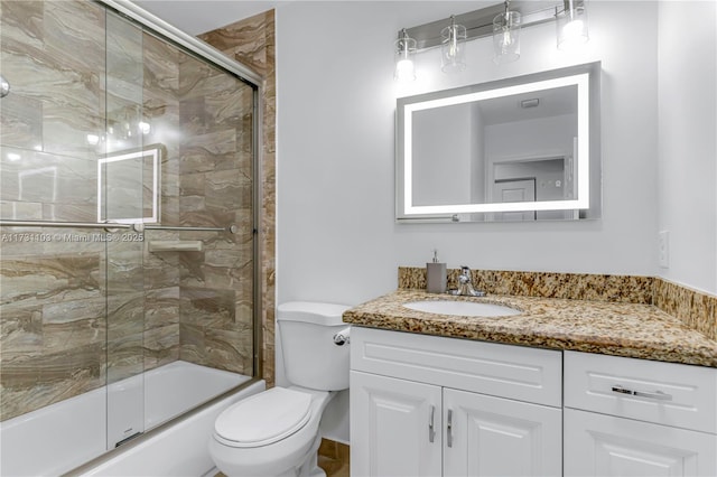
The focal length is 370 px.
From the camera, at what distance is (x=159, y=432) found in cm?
159

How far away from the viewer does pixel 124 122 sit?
1684 millimetres

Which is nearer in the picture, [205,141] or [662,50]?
[662,50]

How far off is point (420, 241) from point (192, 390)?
1391 millimetres

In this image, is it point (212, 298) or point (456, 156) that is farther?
point (212, 298)

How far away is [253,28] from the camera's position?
7.11 ft

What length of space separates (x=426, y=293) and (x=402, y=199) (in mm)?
448

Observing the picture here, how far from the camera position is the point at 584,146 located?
1419mm

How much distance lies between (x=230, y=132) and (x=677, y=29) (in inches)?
76.8

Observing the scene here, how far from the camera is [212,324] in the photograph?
208cm

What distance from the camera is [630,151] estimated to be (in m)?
1.37

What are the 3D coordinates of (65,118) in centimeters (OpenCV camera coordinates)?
(-131, -54, 165)

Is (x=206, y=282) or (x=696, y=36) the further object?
(x=206, y=282)

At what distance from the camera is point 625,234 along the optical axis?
4.54ft

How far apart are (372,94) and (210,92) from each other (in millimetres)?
890

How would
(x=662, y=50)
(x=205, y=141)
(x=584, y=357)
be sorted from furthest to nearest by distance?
(x=205, y=141), (x=662, y=50), (x=584, y=357)

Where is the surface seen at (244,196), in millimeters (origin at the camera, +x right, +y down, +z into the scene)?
(-649, -240, 2104)

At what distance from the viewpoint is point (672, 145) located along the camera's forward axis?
1210 millimetres

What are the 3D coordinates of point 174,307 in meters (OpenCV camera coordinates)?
(-1.00, 0.37, 2.00)

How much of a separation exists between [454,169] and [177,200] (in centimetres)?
138

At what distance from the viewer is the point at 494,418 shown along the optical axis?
1.06 meters

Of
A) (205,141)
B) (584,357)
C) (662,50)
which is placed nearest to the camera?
(584,357)

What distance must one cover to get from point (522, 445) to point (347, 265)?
109 cm
